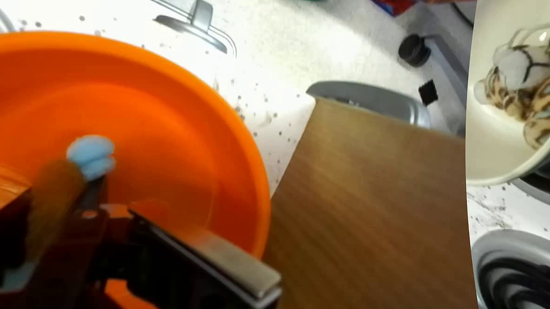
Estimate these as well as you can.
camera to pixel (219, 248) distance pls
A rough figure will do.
10 cm.
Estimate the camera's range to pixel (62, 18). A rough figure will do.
20 cm.
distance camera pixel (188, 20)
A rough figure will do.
20 cm.
